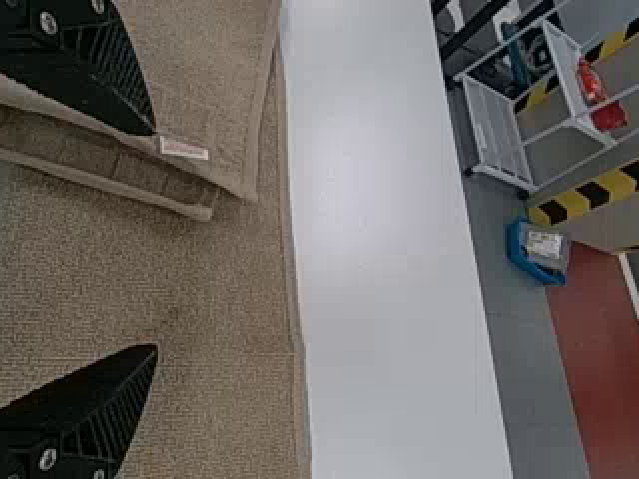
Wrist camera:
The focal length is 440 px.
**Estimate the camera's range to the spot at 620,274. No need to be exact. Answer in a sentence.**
It's about 2.44 m away.

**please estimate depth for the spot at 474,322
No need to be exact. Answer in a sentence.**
It's roughly 0.38 m from the lens.

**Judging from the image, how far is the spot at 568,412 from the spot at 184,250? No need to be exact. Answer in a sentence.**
That's roughly 1.96 m.

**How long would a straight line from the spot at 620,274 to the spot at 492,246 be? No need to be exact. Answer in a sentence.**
It's about 1.13 m.

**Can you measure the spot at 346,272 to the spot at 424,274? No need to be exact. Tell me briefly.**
~0.08 m

